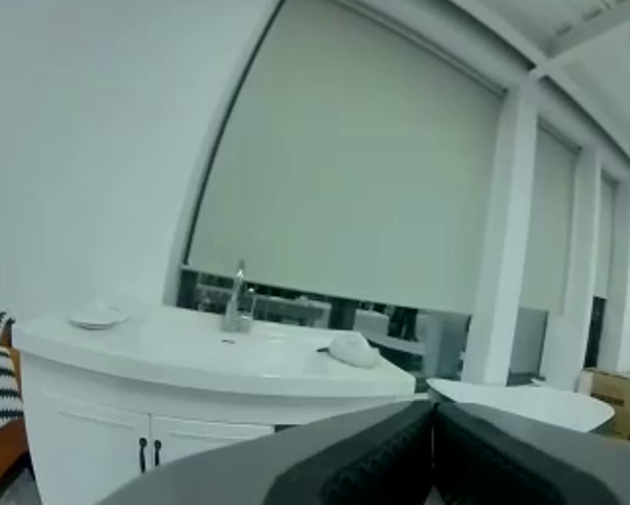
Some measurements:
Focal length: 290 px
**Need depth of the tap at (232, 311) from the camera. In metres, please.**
About 1.070 metres.

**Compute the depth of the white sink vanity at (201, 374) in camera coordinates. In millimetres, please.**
About 638 millimetres.

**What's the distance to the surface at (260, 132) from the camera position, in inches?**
About 52.4 inches.

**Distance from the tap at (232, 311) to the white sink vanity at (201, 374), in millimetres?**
About 436 millimetres.

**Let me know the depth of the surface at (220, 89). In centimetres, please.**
About 113.5 centimetres.

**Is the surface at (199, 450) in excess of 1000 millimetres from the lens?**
No.

